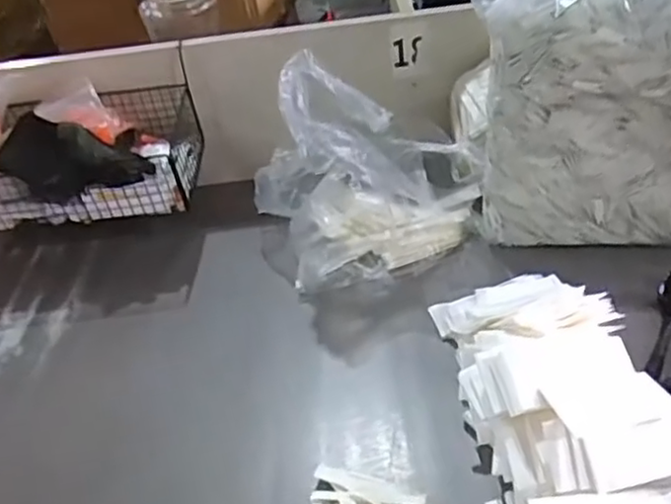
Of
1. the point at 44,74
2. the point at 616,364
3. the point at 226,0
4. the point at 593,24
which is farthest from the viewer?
the point at 226,0

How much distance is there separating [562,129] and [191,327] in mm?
442

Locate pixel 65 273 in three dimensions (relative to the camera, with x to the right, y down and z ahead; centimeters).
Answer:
(-32.4, 2.5, 84.5)

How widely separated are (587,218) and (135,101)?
556 millimetres

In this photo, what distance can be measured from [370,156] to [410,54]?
0.747ft

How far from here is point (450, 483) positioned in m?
0.559

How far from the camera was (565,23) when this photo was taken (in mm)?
678

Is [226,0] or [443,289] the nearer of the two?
[443,289]

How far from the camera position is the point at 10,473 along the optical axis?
63.2 centimetres

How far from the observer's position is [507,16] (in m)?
0.705

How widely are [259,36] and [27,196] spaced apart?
332 mm

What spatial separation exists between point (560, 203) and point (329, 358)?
0.299 m

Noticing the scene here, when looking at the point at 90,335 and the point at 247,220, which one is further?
the point at 247,220

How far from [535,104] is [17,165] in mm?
571

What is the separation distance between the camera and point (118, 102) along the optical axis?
2.829 feet

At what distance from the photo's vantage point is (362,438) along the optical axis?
61.8cm

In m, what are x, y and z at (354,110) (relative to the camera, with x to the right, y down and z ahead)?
(0.020, -0.146, 0.712)

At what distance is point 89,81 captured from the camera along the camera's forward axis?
844mm

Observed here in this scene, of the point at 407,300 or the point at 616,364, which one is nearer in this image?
the point at 616,364

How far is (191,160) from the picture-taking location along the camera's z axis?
84.8 centimetres

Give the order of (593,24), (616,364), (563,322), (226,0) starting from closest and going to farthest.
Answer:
(616,364), (563,322), (593,24), (226,0)

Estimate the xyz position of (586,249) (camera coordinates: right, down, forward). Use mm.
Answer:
(274, -3, 747)

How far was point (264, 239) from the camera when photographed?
840 millimetres
